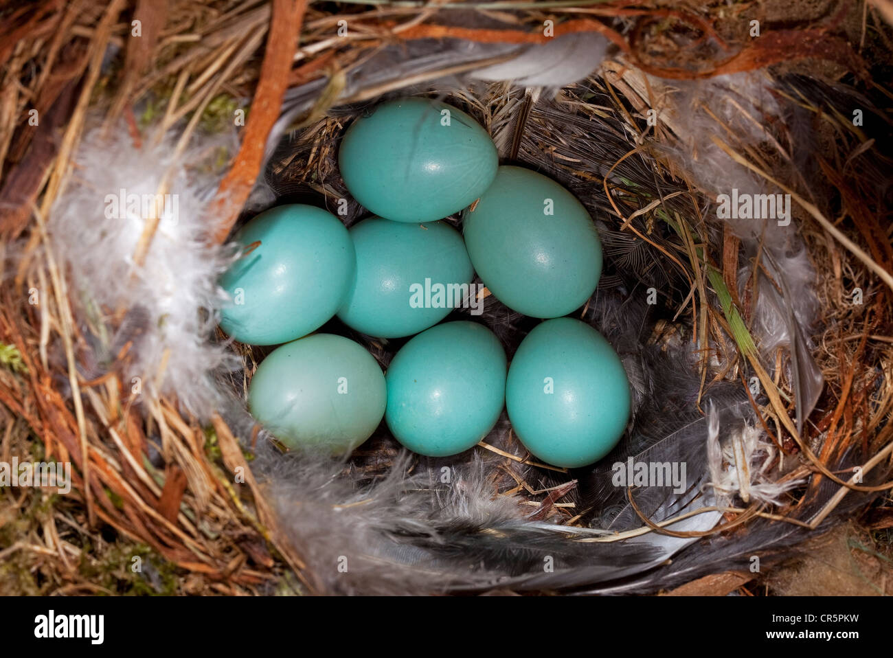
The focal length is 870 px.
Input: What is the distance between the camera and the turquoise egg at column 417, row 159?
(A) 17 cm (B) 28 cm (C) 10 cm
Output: C
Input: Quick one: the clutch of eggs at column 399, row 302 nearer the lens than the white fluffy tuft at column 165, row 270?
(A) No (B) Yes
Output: A
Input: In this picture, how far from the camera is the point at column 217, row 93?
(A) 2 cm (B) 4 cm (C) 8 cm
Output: C
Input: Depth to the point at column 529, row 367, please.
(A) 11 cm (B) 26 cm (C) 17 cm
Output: A
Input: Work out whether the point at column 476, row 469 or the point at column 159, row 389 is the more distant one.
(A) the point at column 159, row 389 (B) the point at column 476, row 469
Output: B
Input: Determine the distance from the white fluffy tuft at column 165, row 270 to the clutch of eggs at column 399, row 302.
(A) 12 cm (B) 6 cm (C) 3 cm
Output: C
